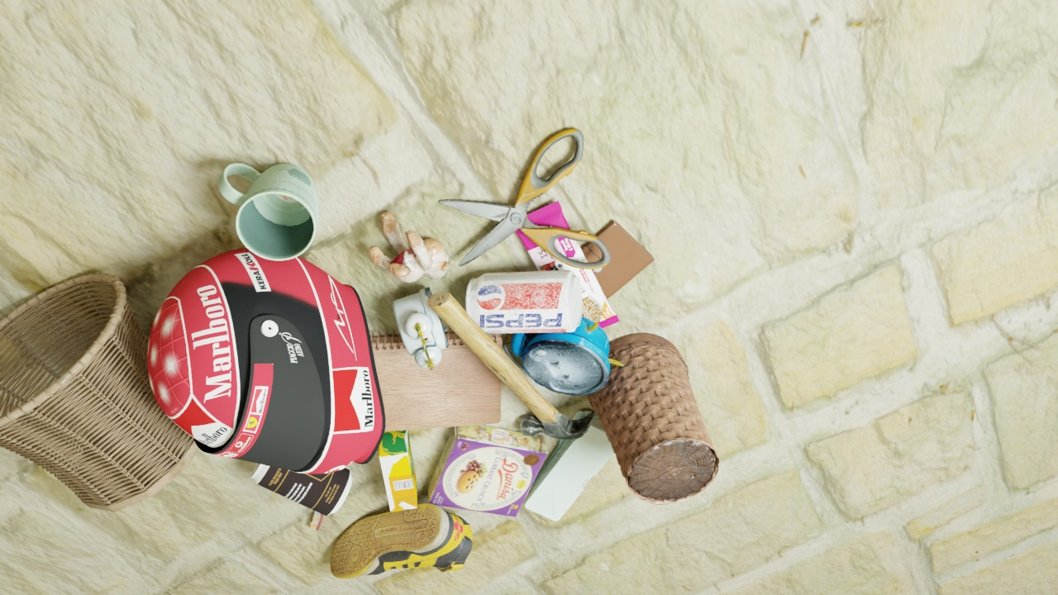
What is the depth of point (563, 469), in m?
1.14
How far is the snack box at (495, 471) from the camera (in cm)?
116.2
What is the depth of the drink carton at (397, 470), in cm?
112.4
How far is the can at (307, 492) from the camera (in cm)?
108.7
